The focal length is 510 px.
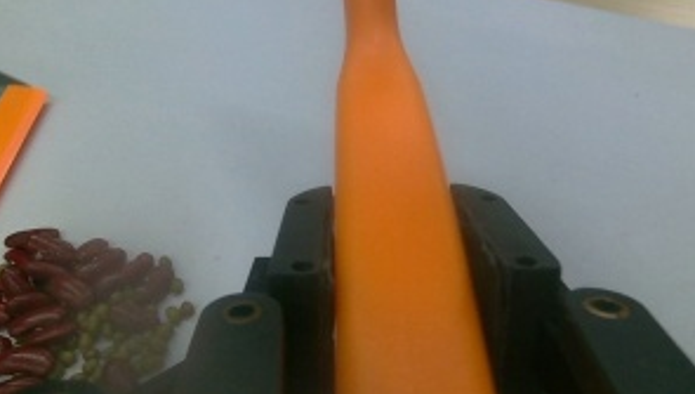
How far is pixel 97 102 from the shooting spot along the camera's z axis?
0.804 feet

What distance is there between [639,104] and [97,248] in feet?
0.770

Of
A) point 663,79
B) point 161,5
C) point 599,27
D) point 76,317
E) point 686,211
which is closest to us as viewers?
point 76,317

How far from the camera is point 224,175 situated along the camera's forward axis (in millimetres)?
205

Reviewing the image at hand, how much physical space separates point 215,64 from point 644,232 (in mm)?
210

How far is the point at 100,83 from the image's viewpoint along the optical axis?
0.846 feet

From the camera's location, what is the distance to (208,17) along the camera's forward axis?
307 millimetres

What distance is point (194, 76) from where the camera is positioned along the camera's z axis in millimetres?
260

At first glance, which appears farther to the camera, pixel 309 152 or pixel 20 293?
pixel 309 152

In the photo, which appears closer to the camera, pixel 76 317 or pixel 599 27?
pixel 76 317

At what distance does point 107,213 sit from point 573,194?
6.93 inches

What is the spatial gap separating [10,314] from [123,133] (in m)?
0.096

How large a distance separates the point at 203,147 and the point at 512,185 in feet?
0.418

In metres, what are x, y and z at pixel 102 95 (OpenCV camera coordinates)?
(-0.120, -0.050, 0.249)

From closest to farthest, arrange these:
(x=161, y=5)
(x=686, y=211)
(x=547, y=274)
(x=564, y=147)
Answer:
(x=547, y=274), (x=686, y=211), (x=564, y=147), (x=161, y=5)

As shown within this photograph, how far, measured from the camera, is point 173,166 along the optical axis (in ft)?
0.690

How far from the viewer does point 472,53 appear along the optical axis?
0.269 metres

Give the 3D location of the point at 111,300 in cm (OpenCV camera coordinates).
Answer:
(-7.5, 3.3, 16.2)

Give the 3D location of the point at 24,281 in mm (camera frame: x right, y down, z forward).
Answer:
(-104, 27, 163)

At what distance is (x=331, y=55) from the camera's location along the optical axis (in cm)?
27.0

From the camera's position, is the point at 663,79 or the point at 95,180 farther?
the point at 663,79

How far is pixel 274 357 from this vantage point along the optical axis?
0.060 m

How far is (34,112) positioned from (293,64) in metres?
0.125
